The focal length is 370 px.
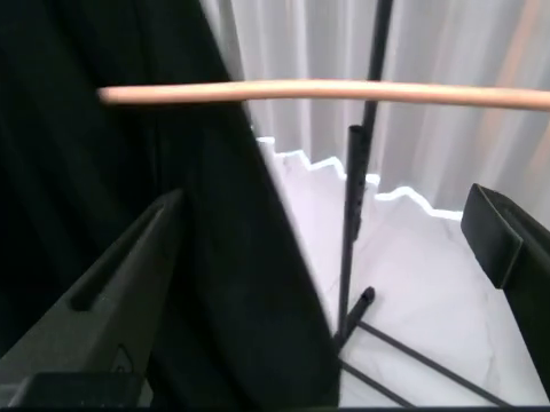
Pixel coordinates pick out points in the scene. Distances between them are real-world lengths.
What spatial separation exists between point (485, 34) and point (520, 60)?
0.109 m

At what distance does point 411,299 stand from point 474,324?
19.7cm

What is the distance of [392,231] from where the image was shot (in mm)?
1369

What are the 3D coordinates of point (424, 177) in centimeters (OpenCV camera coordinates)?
(53.0, -10.0, 129.5)

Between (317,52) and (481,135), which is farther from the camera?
(317,52)

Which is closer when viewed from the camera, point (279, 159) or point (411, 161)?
point (411, 161)

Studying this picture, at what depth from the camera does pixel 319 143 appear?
5.058ft

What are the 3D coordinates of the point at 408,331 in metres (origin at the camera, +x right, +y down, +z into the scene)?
(0.407, 0.383, 1.114)

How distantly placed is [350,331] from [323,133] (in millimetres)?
775

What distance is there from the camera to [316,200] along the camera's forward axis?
152.6 centimetres

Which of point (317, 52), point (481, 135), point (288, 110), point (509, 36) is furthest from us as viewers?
point (288, 110)

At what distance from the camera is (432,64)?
3.439 feet

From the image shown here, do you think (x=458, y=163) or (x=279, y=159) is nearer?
(x=458, y=163)

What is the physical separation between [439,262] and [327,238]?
0.403 meters

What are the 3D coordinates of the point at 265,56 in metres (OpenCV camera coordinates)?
(-0.037, -0.581, 1.455)

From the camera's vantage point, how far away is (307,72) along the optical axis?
1.359 m

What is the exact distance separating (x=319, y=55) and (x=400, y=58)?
0.987 feet

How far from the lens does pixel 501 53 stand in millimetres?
911

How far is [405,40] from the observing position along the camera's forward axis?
3.484ft

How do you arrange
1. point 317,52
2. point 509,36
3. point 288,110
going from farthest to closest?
point 288,110, point 317,52, point 509,36

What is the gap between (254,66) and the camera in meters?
1.519

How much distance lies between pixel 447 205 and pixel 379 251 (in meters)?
0.289

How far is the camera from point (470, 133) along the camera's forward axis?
3.556 ft
